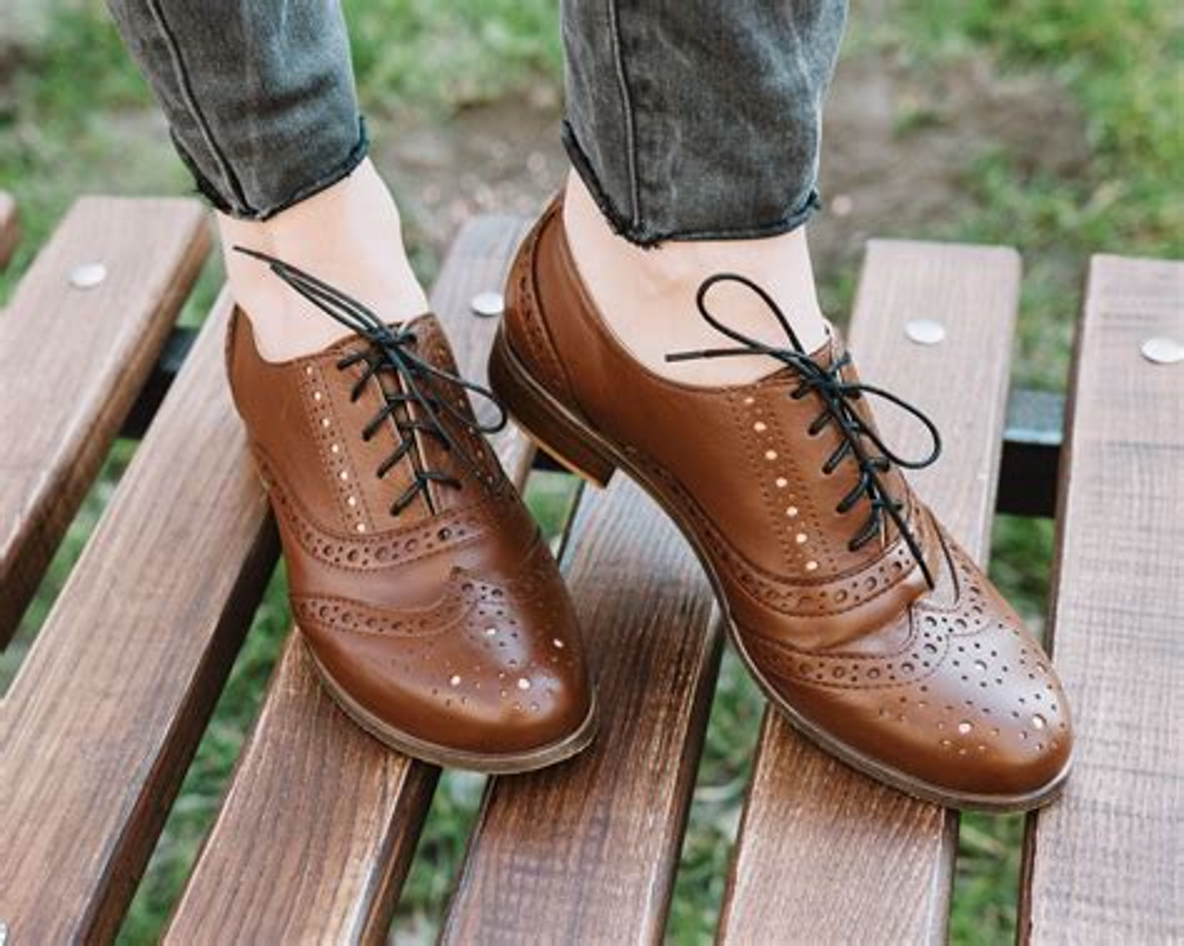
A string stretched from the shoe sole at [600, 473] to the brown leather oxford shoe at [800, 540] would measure 9.5 centimetres.
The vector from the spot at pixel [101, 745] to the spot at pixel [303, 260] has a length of 16.8 centimetres.
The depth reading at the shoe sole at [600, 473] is 88.9 centimetres.
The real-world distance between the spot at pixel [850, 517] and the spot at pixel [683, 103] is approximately 14.2 centimetres.
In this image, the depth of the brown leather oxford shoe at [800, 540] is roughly 81.9 centimetres.
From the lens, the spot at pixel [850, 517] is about 81.9 centimetres away.
